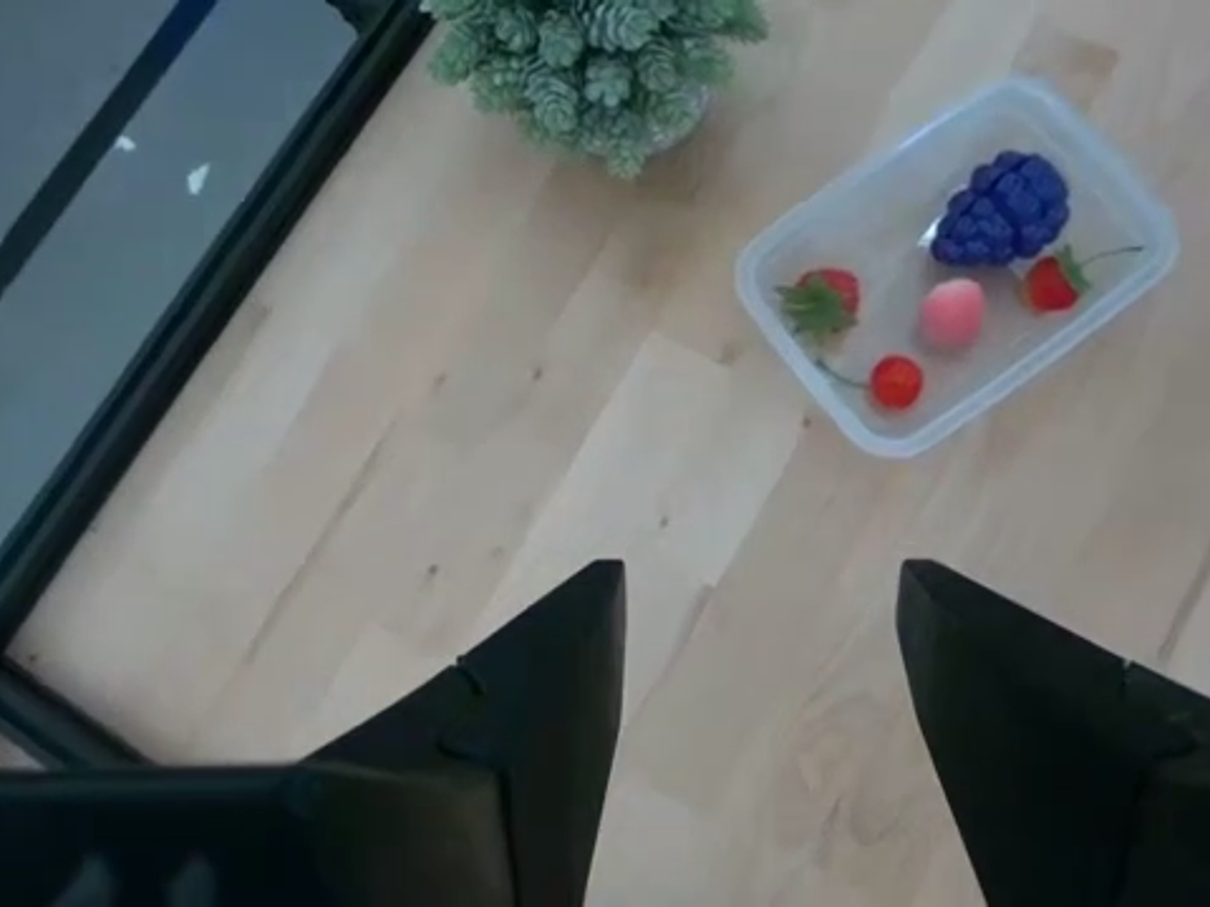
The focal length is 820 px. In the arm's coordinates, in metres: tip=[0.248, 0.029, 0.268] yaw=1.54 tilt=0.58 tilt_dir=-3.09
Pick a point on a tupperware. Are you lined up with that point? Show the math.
Tupperware: pixel (964, 263)
Where the gripper would land: (752, 639)
Error right in the picture ≈ 0.103 m
Error up in the picture ≈ 0.173 m
Picture right, in the arm's axes = (cos(yaw), sin(yaw)) = (cos(1.54), sin(1.54)) = (0.031, 1.000)
Picture up, in the arm's axes = (-sin(yaw), cos(yaw)) = (-1.000, 0.031)
Move = error right * picture right + error up * picture up = 0.103 * (0.031, 1.000) + 0.173 * (-1.000, 0.031) = (-0.170, 0.108) m
Goal = tip + move = (0.248, 0.029) + (-0.170, 0.108) = (0.078, 0.137) m
Length of the move = sqrt((-0.170)^2 + 0.108^2) = 0.201 m
Lined up (within 0.02 m)? 0.201 >= 0.02, so no
